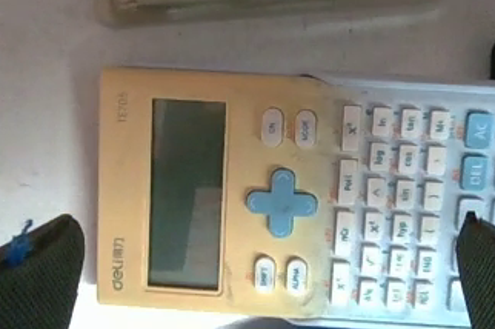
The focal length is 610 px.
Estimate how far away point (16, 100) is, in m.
0.18
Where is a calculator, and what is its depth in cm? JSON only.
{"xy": [308, 200], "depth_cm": 18.4}
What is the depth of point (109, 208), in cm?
18.6
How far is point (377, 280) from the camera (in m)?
0.19
